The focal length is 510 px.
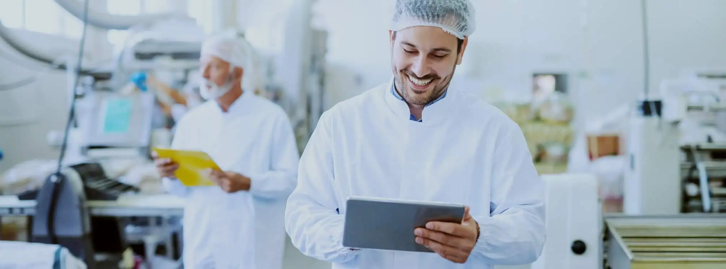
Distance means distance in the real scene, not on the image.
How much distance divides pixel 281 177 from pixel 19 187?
1203 mm

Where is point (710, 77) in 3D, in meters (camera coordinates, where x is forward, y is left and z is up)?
(3.03, -2.05, 0.34)

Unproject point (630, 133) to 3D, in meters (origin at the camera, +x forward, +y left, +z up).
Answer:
(2.56, -1.33, 0.00)

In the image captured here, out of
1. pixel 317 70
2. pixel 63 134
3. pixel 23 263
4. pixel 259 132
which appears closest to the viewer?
pixel 23 263

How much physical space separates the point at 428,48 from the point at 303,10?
217 cm

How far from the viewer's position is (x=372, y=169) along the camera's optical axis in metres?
1.09

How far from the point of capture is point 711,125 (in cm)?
370

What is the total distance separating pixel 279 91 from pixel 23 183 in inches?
61.3

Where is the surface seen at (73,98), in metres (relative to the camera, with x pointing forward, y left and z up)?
(2.07, 1.17, 0.15)

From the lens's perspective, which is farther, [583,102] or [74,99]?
[583,102]

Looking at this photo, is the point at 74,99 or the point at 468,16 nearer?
the point at 468,16

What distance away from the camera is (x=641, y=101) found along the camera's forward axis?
8.00 ft

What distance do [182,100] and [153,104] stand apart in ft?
0.71

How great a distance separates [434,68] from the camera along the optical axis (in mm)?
1056

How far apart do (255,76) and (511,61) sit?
381 cm

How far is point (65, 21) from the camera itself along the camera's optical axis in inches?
88.0

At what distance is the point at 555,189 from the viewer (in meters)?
1.54

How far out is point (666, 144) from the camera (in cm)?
241

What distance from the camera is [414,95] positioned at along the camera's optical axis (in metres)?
1.09

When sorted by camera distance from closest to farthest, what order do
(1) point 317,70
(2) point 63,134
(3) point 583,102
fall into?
(2) point 63,134
(1) point 317,70
(3) point 583,102

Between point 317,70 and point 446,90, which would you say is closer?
point 446,90

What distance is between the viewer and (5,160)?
227cm

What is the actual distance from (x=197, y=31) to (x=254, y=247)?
191cm
